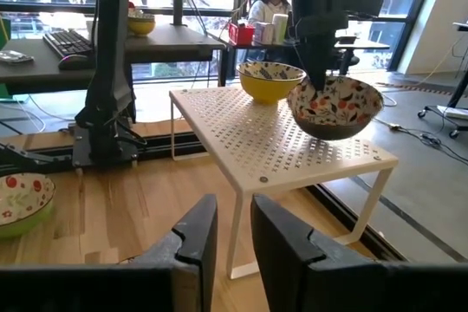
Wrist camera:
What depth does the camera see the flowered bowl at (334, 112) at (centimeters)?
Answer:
40.8 centimeters.
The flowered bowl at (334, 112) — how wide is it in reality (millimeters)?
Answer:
113 millimeters.
